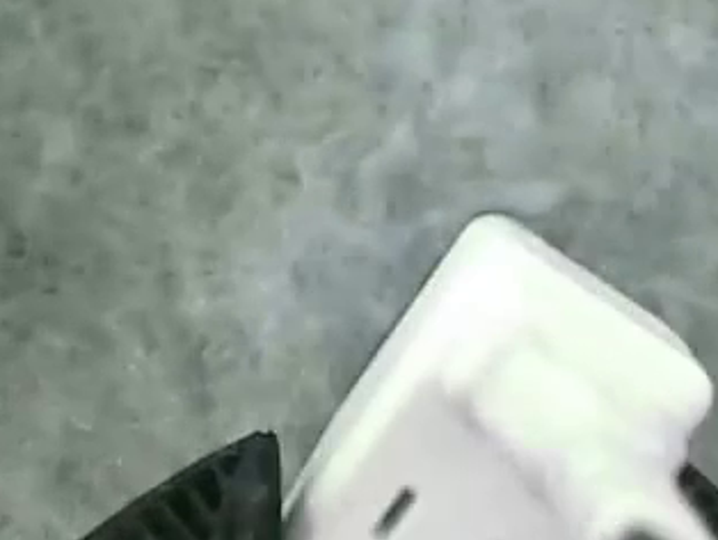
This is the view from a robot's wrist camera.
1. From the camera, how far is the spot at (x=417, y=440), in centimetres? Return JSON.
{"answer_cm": 10.4}
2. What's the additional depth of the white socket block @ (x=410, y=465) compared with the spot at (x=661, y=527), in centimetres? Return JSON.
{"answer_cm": 2.3}
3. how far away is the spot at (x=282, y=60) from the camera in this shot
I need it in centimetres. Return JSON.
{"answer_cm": 11.6}
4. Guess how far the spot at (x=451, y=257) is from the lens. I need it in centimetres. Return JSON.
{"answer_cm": 11.3}
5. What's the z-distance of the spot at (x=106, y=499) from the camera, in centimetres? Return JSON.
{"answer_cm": 13.1}
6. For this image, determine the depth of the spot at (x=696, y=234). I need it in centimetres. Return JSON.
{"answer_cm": 11.9}
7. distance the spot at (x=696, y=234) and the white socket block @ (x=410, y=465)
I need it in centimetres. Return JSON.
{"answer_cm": 4.4}
